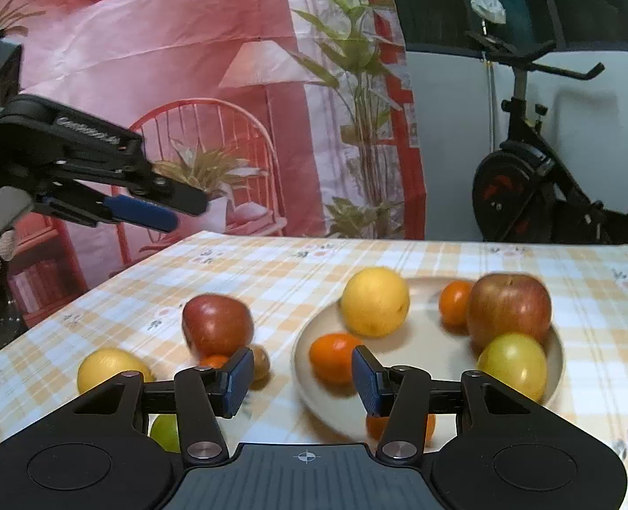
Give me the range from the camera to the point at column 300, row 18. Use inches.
28.2 in
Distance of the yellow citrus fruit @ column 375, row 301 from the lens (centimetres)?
24.3 cm
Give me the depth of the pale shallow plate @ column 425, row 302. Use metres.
0.288 m
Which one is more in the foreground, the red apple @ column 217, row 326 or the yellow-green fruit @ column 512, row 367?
the yellow-green fruit
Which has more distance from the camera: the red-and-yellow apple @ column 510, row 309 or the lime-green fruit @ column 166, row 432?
the red-and-yellow apple
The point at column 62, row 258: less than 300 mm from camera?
no
